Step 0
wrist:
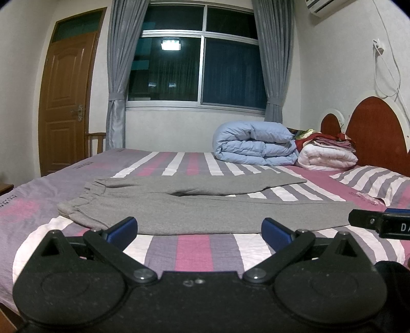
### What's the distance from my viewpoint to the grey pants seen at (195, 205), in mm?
476 mm.

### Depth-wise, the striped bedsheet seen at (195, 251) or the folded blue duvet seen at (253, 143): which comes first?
The striped bedsheet.

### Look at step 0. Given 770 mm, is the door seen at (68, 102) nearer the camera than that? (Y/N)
N.

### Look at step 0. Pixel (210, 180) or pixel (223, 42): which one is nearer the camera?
Pixel (210, 180).

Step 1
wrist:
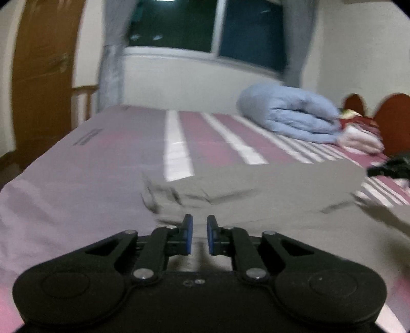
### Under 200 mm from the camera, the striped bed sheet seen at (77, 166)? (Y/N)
N.

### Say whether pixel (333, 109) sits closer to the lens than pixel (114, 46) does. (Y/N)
Y.

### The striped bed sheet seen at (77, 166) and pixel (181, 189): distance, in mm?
237 mm.

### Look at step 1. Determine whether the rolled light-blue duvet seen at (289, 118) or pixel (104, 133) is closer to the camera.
Pixel (104, 133).

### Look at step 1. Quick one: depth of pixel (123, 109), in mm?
965 mm.

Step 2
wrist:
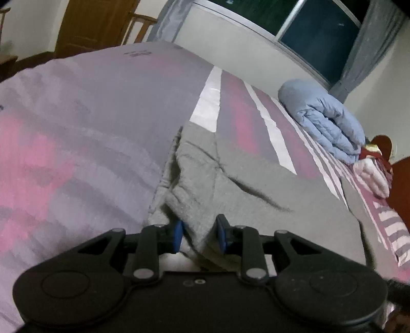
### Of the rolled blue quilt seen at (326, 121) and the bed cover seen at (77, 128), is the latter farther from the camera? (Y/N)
N.

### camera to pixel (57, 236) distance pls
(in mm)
99 mm.

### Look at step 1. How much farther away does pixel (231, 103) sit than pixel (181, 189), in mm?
1345 mm.

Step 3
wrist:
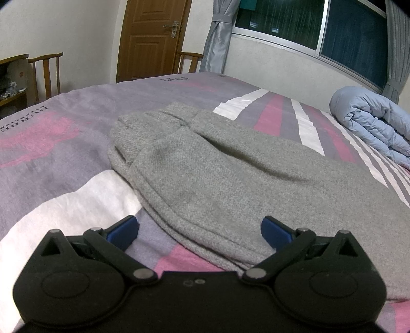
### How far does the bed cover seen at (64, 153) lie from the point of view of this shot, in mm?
169 mm.

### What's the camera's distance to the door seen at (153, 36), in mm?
1493 mm.

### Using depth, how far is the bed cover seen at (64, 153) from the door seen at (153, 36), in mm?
1918 mm.

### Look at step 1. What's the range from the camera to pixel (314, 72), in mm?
1635 mm.

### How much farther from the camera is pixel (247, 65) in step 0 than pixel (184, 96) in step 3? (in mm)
1448 mm.

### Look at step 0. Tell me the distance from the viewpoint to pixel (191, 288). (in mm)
52 mm.

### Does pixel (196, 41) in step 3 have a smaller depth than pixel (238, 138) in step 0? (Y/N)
N.

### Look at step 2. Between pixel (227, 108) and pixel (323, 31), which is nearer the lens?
Pixel (227, 108).

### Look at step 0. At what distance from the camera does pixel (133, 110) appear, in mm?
1840 mm.

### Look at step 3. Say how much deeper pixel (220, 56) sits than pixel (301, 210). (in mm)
1225 mm.

